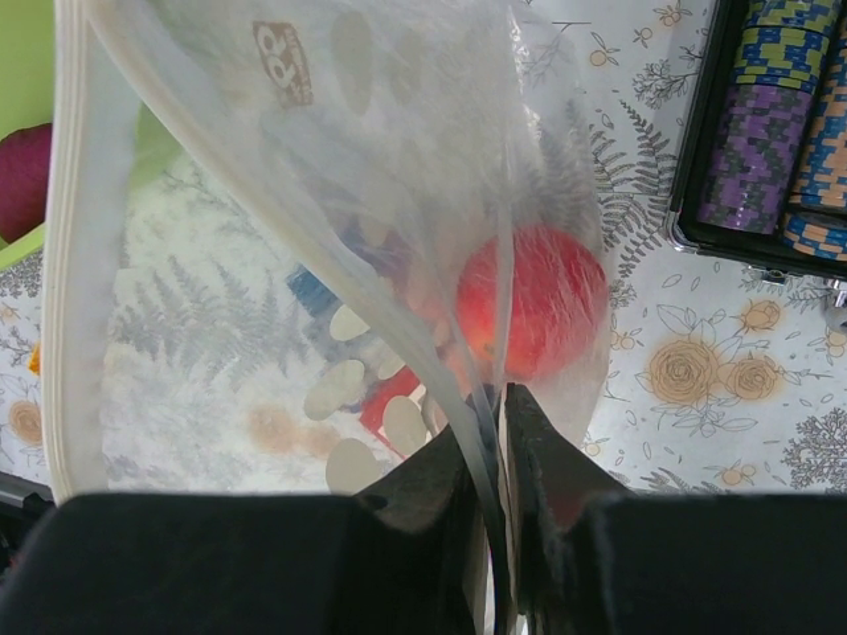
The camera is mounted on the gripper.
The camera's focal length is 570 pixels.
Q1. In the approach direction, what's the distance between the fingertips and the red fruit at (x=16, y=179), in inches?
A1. ~8.0 in

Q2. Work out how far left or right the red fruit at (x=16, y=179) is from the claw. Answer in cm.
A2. left by 29.3 cm

